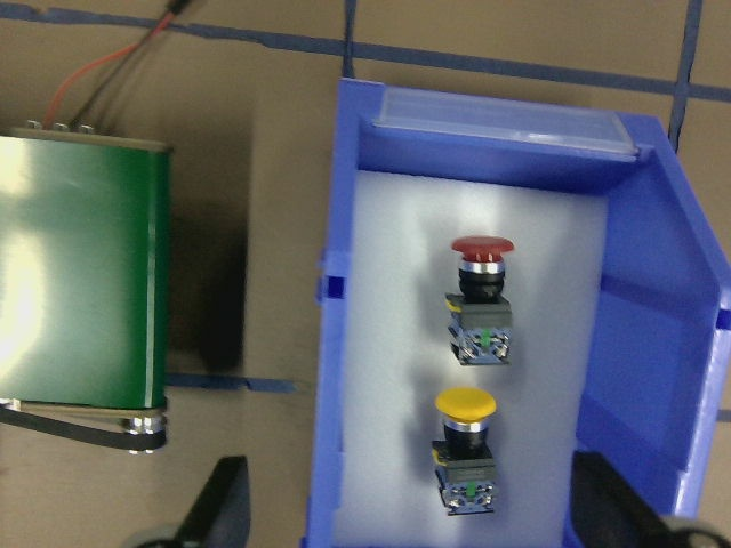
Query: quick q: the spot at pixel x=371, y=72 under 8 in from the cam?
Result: No.
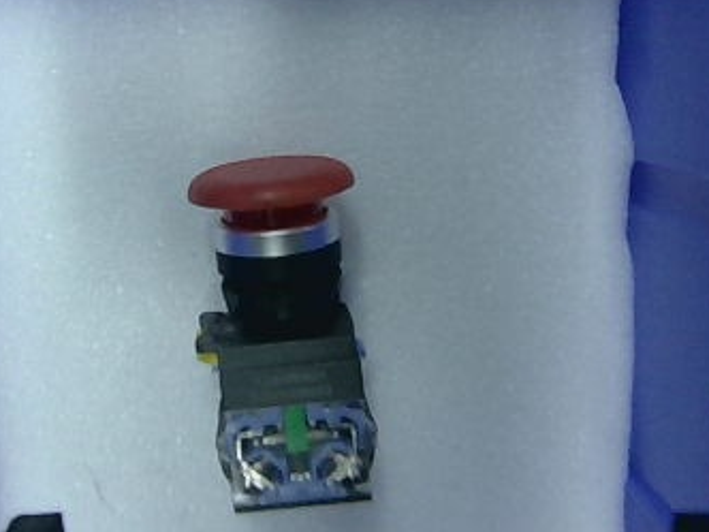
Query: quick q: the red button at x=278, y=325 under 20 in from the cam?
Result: Yes.
